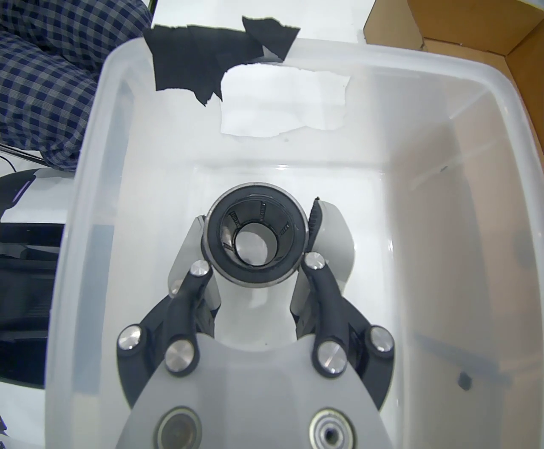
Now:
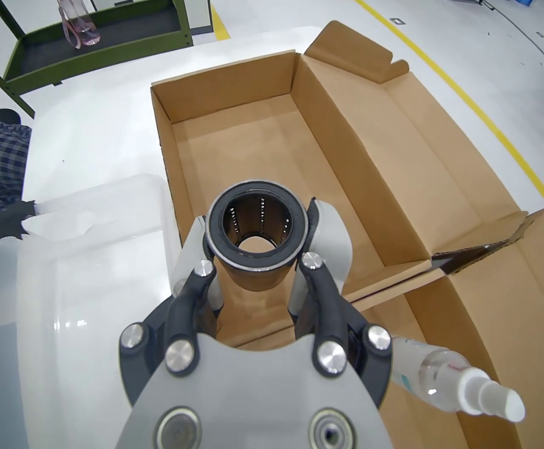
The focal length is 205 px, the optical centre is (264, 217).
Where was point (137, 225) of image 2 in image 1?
[337, 150]
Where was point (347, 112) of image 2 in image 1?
out of view
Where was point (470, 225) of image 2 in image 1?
out of view
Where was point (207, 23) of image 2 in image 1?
out of view
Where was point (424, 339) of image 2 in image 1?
out of view
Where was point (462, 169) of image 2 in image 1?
out of view
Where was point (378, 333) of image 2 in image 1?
on the gripper
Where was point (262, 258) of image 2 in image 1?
moved
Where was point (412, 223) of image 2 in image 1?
out of view
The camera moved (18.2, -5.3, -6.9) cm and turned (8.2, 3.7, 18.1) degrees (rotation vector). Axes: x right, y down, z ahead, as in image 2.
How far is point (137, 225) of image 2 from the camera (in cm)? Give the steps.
In image 1: (337, 150)
Lens distortion: small
Corrected for the turn = (337, 150) rotated by (-8.2, -3.7, -18.1) degrees = (302, 166)
Shift in x = 302 - 137 = 165 px
Pixels from centre = 302 - 264 = 38 px
Depth = (focal length * move right - pixels from centre * move ahead) / shift = (205 * 18.2 - 38 * (-6.9)) / 165 = (3731 - (-262.2)) / 165 = 3993.2 / 165 = 24.2 cm
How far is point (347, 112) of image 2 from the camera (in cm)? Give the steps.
In image 1: out of view, so can't triangulate
Depth: about 24.2 cm
